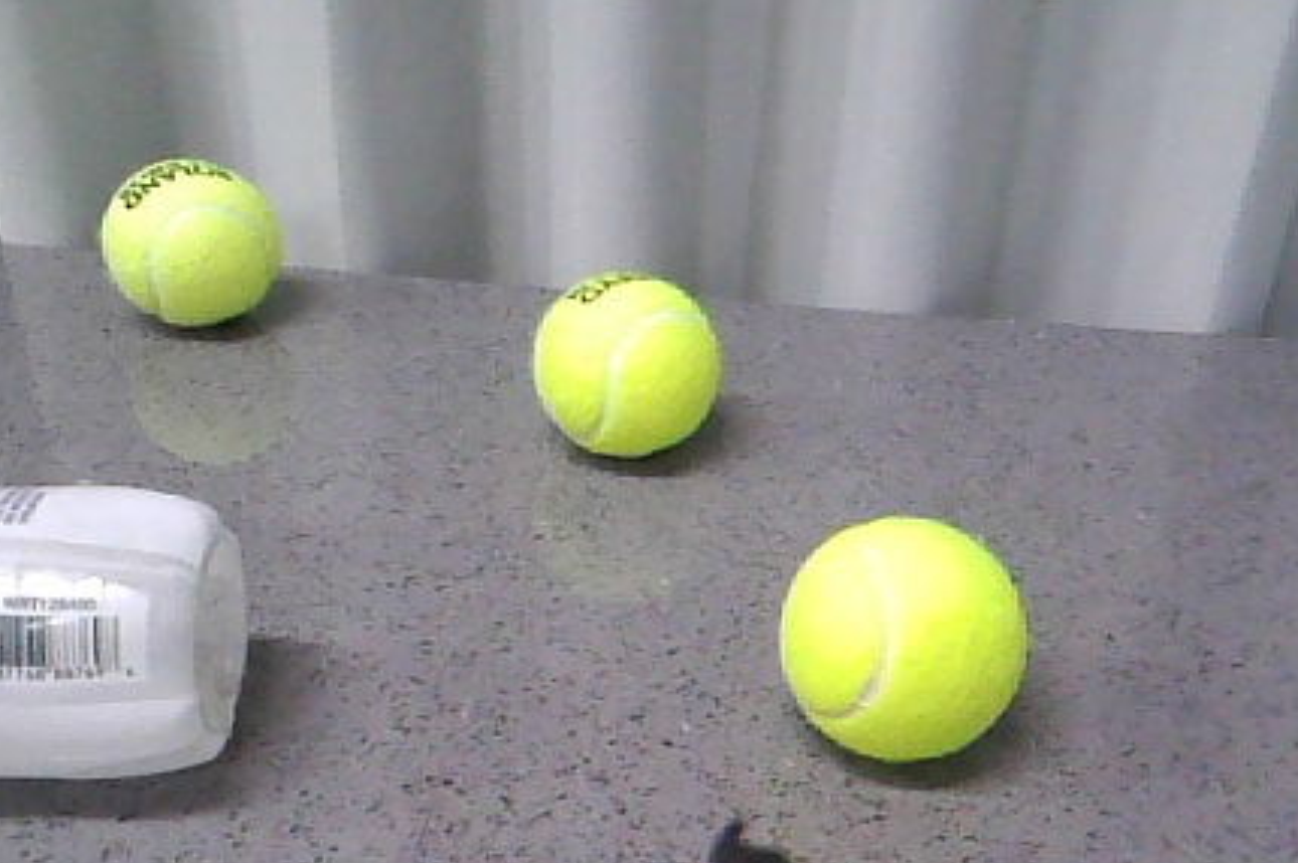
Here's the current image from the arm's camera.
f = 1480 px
Operator: What's the actual width across the tennis ball at (904, 620), in mm? Return JSON.
Robot: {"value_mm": 64}
Operator: distance camera the tennis ball at (904, 620)
Measure in mm. Return JSON.
Robot: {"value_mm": 378}
